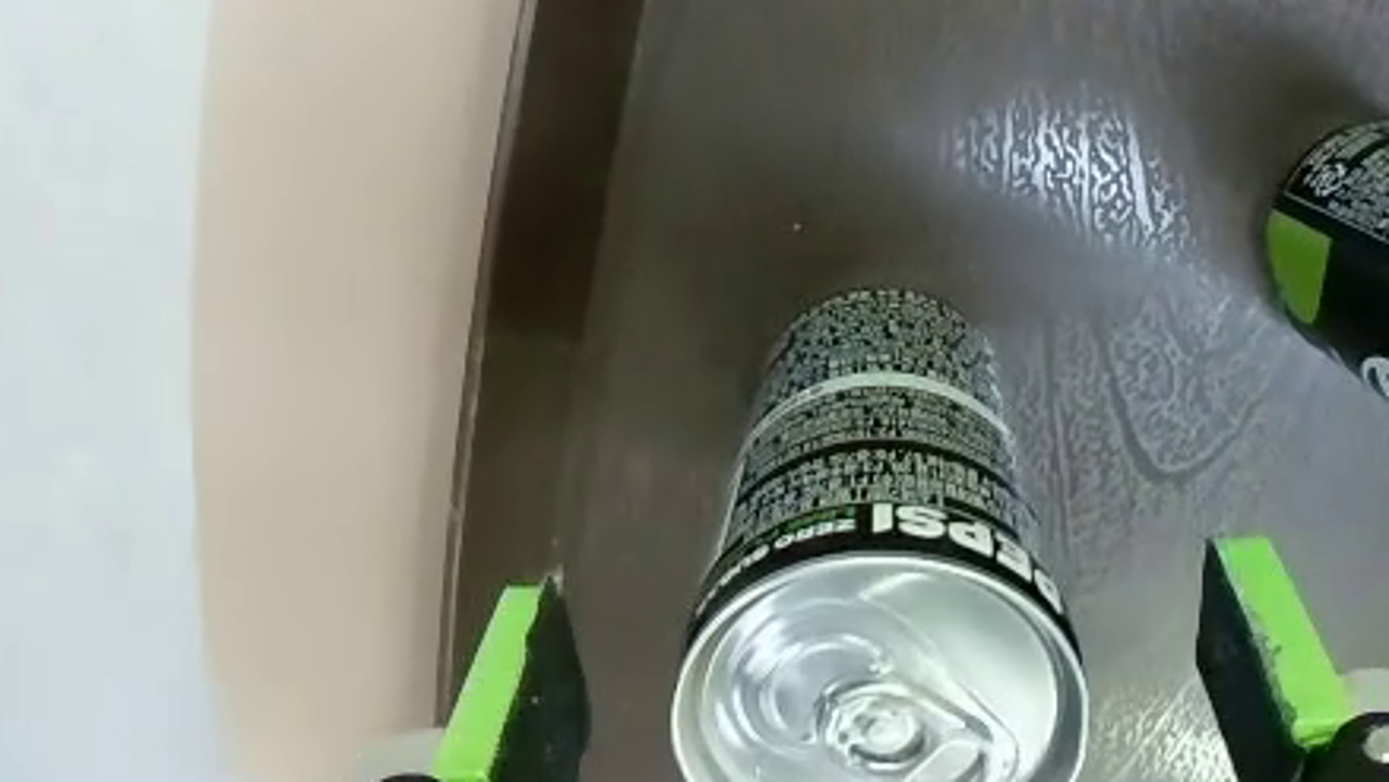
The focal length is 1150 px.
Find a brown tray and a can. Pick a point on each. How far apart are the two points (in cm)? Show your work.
Brown tray: pixel (669, 213), depth ≈ 23.9 cm
Can: pixel (881, 694), depth ≈ 13.1 cm
Difference across the image ≈ 7.4 cm
Depth difference = 23.9 − 13.1 = 10.8 cm
Total distance = √(difference across the image² + depth difference²) = √(7.4² + 10.8²) = 13.1 cm
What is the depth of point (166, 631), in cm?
27.1
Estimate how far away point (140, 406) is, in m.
0.253
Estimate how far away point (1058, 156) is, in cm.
23.6
